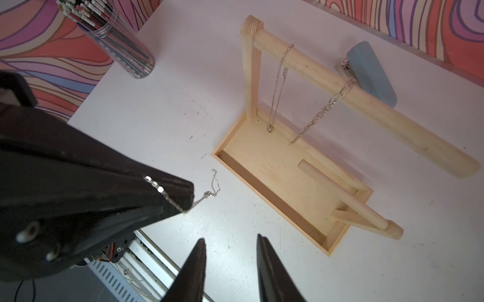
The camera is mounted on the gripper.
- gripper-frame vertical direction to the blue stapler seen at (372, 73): Up
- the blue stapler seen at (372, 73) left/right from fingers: Right by 11.4 inches
